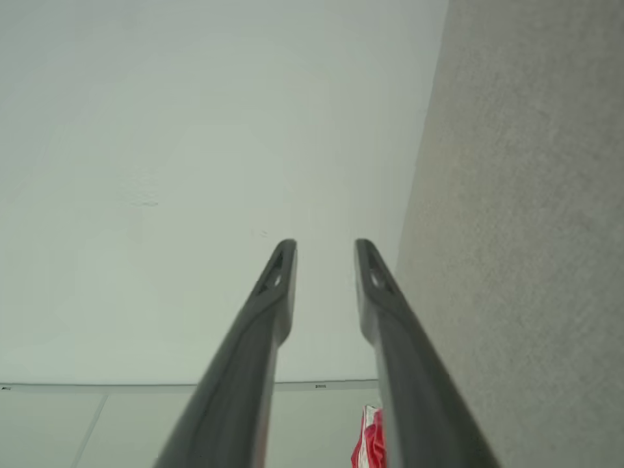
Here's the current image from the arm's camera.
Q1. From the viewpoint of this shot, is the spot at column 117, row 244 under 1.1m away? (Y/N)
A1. Y

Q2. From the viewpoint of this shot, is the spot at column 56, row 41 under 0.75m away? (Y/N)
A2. Y

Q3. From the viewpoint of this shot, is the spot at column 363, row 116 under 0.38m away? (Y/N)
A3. N

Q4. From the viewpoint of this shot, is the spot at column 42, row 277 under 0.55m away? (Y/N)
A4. N

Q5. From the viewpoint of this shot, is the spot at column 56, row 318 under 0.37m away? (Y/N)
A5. N

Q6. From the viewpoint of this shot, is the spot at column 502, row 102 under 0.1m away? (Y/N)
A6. N

